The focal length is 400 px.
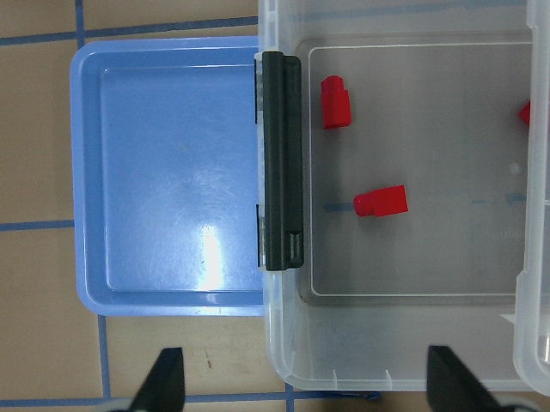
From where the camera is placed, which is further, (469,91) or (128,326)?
(128,326)

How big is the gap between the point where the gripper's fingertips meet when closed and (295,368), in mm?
201

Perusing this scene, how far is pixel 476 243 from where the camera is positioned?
49.1 cm

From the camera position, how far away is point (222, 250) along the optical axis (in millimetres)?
509

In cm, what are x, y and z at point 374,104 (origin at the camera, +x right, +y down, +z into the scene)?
(11.8, -12.5, 49.0)

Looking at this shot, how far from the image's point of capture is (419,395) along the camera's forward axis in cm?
50.3

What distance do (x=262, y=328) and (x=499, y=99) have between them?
16.08 inches

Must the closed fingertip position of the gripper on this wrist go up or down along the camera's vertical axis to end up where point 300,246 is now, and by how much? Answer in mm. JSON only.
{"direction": "up", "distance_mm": 23}

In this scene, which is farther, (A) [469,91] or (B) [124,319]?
(B) [124,319]

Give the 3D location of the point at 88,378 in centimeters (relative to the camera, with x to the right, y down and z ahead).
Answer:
(-25.0, 22.9, 52.3)

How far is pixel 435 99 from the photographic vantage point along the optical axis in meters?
0.487

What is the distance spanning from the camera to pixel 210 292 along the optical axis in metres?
0.511

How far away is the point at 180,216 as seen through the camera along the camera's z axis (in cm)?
50.9

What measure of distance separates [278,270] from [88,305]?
11.50 inches

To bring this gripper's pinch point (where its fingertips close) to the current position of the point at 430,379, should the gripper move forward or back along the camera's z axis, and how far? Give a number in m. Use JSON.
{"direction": "back", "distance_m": 0.018}

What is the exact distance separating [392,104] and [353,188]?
11.4 centimetres

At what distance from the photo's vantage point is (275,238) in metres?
0.330

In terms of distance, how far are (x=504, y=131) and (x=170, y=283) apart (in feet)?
1.504

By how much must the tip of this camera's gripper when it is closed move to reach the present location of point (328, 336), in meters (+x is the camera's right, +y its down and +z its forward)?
(0.041, 0.080, 0.259)

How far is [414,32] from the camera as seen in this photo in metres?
0.485

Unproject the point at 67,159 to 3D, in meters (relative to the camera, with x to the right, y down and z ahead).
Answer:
(-0.274, -0.060, 0.515)

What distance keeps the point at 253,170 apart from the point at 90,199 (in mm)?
207

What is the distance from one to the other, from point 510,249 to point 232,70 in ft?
1.343

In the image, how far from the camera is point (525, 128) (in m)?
0.482
